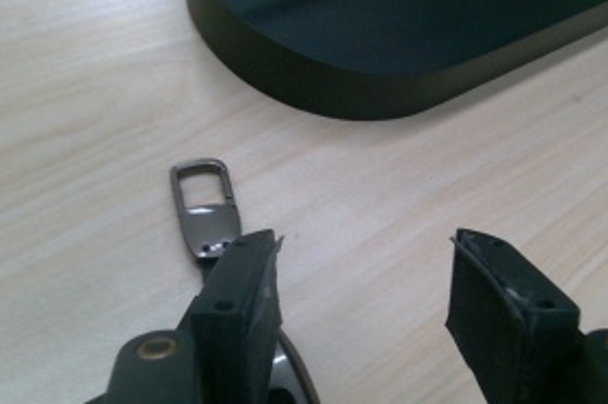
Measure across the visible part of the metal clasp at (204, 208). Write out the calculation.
Physical size ~ 2.1 cm
Edges: (178, 216), (234, 201)
Apparent size = sqrt((234 - 178)**2 + (216 - 201)**2) = 58 px
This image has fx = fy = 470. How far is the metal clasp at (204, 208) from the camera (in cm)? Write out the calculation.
Distance = focal length * physical size / apparent size = 470 * 2.1 / 58 = 17.0 cm
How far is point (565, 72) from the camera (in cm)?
25.1
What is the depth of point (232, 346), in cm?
7.3
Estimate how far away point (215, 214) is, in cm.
17.0
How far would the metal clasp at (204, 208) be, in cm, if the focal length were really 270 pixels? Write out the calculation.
Distance = focal length * physical size / apparent size = 270 * 2.1 / 58 = 9.8 cm
